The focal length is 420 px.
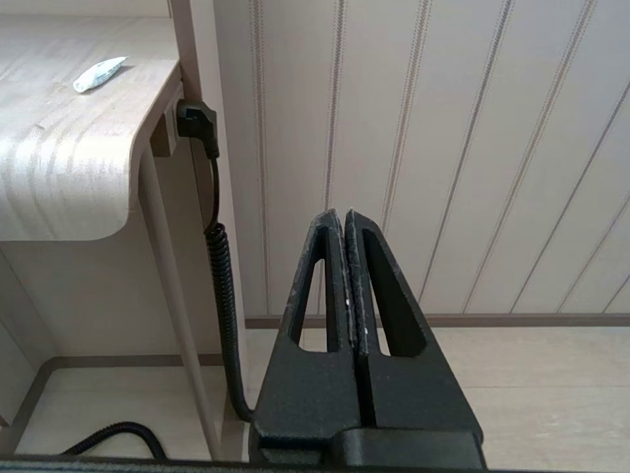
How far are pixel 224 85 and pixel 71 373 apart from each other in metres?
0.734

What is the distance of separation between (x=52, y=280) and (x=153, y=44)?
526 millimetres

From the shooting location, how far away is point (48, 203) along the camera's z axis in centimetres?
27.9

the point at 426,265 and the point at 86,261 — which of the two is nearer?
the point at 86,261

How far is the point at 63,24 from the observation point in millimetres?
492

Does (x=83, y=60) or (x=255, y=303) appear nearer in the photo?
(x=83, y=60)

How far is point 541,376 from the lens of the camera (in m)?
0.945

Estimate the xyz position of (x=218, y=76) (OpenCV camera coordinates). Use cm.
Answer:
(-12.8, -21.2, 55.4)

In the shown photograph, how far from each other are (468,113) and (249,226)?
1.428 ft

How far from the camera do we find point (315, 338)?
3.436 ft

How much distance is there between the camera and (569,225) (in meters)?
0.831

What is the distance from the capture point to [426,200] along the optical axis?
78.7cm

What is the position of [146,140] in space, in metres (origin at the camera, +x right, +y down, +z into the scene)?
(-0.128, -0.072, 0.314)

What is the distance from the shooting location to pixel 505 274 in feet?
3.032

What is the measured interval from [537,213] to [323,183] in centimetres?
41.8

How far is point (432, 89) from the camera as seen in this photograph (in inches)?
25.31

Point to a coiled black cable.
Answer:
(222, 276)

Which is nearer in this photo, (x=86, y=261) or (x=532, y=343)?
(x=86, y=261)
